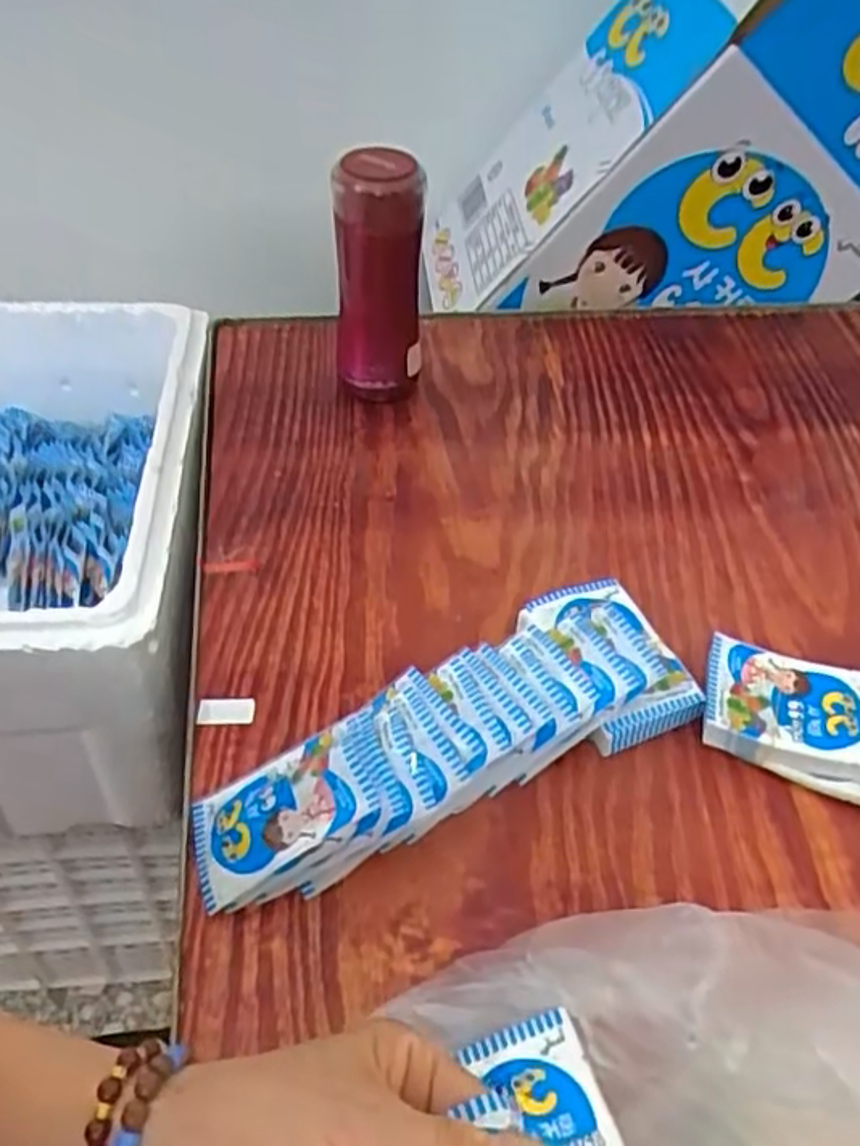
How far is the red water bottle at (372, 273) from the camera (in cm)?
71.0
